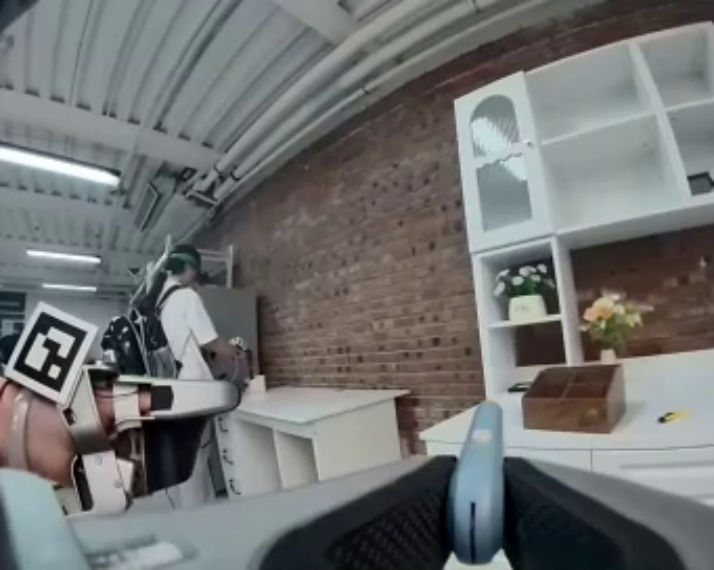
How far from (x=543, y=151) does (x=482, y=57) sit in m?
1.001

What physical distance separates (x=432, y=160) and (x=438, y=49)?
2.139 feet

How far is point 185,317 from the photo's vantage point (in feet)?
4.829

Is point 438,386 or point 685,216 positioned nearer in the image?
point 685,216

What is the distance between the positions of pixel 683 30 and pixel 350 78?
1715 mm

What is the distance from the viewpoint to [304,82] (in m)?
1.846

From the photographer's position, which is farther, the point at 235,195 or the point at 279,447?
the point at 235,195

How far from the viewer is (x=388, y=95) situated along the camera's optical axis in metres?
1.955

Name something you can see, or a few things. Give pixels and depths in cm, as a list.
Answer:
- box (572, 395): 52.1 cm

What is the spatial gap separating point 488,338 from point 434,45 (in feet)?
5.353

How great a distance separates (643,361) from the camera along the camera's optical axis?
726mm

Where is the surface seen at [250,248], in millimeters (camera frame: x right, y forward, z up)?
(-993, 3076, 334)

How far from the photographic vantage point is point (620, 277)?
0.871 metres

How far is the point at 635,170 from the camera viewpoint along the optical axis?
2.604 feet

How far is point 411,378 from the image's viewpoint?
157.2 centimetres

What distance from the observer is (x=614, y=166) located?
853 millimetres

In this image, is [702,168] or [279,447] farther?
[279,447]

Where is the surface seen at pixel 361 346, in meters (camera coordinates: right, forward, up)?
(0.016, 1.861, -0.355)
